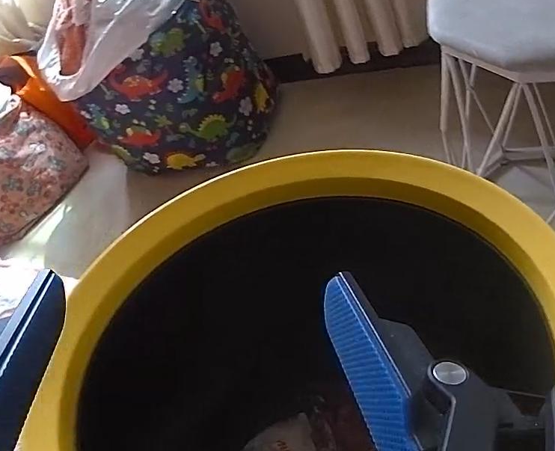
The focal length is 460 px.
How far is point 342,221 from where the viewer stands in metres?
0.280

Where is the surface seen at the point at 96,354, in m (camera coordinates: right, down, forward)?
(-0.094, 0.072, 0.227)

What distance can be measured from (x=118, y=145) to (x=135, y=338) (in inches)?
42.63

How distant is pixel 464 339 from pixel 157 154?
1066 mm

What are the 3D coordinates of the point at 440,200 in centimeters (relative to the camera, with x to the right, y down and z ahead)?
(9.1, -1.1, 24.4)

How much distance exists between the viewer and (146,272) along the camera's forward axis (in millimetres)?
258

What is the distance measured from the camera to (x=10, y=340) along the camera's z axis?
0.277 ft

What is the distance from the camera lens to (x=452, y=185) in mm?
240

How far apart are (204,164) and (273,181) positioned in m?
0.971

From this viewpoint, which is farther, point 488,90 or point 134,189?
point 134,189

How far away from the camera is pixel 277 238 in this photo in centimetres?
28.6

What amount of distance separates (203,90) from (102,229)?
49.4cm

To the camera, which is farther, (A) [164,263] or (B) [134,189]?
(B) [134,189]

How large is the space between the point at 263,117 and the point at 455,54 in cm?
76.8

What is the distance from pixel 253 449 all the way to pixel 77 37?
100.8 centimetres

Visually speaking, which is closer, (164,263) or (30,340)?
(30,340)

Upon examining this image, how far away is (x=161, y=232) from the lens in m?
0.265

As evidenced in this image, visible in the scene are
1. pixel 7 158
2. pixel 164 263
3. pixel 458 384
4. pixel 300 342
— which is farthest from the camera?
pixel 7 158

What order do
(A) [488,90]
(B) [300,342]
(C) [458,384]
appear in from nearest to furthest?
(C) [458,384], (B) [300,342], (A) [488,90]

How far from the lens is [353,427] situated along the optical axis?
1.179 feet

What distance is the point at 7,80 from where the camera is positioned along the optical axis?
53.32 inches

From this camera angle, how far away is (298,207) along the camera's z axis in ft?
0.916

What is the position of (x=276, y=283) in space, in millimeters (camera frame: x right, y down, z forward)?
(0, 38, 301)
